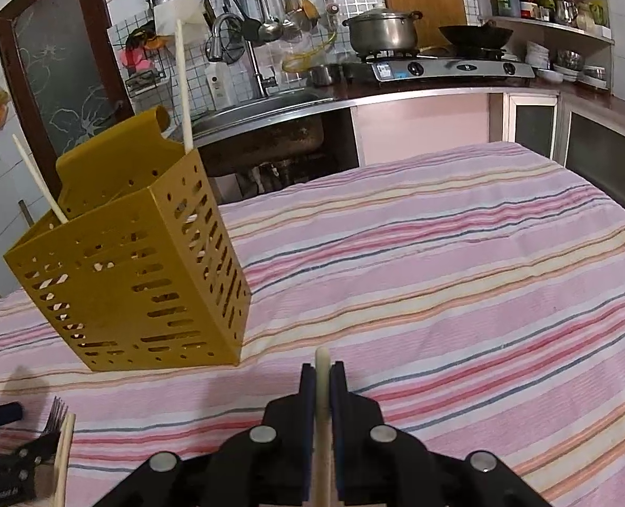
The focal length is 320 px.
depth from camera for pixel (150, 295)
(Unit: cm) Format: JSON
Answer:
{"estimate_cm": 17.4}
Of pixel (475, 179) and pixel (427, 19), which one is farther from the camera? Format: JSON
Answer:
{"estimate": "pixel (427, 19)"}
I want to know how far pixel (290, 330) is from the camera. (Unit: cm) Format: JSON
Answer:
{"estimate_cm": 21.7}
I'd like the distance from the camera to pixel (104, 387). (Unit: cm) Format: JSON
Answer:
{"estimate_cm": 20.6}
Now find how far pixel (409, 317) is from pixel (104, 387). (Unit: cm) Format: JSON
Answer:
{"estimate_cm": 24.1}
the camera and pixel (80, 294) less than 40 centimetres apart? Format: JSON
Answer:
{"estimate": true}
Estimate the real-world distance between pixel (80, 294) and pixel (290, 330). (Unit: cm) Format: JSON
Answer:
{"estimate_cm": 14.8}
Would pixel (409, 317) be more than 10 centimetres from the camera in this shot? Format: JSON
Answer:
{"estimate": true}
